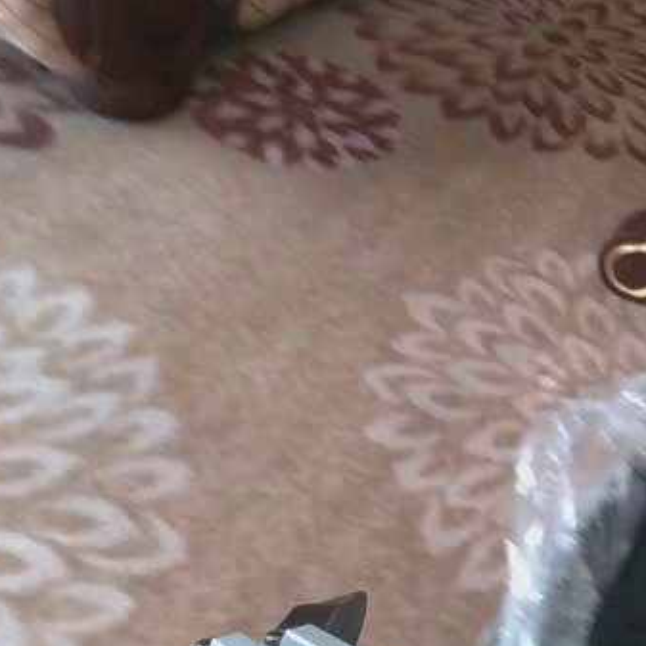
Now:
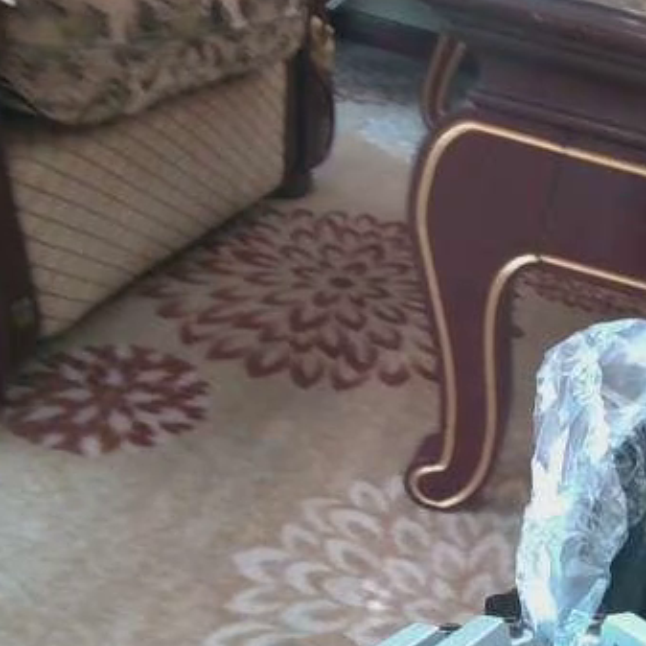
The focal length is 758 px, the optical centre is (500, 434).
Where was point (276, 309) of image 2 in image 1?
[482, 53]
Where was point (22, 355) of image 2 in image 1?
[215, 41]
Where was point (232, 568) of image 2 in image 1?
[402, 308]
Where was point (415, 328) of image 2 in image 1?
[630, 103]
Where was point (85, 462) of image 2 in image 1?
[265, 170]
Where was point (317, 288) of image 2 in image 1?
[529, 39]
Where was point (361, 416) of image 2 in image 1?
[558, 184]
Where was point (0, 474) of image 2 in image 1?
[181, 163]
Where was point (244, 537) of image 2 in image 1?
[418, 280]
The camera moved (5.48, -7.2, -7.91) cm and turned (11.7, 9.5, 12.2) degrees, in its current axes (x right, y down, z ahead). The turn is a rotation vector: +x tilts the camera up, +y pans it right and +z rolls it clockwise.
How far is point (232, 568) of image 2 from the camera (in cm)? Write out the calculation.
In image 1: (402, 308)
Lens distortion: small
Corrected for the turn = (402, 308) rotated by (-11.7, -9.5, -12.2) degrees = (264, 499)
Parallax in y = 499 - 568 = -69 px
Pixels from centre = 499 - 434 = 65 px
Depth = (focal length * move down - pixels from centre * move ahead) / parallax = (758 * (-7.2) - 65 * (-7.91)) / (-69) = (-5457.6 - (-514.15)) / (-69) = -4943.45 / (-69) = 71.6 cm
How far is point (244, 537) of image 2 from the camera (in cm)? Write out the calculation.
In image 1: (418, 280)
Lens distortion: small
Corrected for the turn = (418, 280) rotated by (-11.7, -9.5, -12.2) degrees = (275, 468)
Parallax in y = 468 - 537 = -69 px
Pixels from centre = 468 - 434 = 34 px
Depth = (focal length * move down - pixels from centre * move ahead) / parallax = (758 * (-7.2) - 34 * (-7.91)) / (-69) = (-5457.6 - (-268.94)) / (-69) = -5188.66 / (-69) = 75.2 cm
